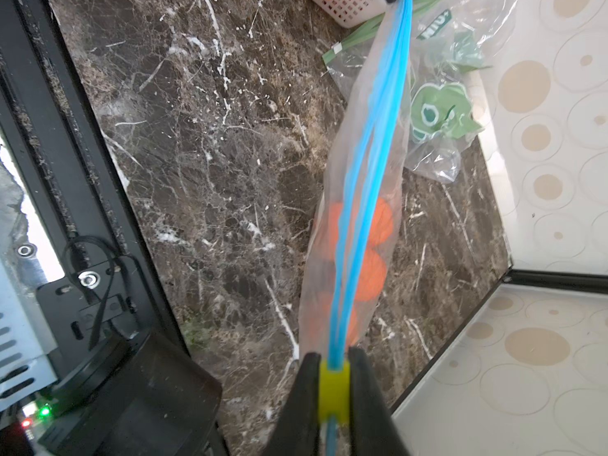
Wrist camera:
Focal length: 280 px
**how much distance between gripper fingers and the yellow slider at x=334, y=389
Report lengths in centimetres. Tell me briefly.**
I estimate 1.5 centimetres.

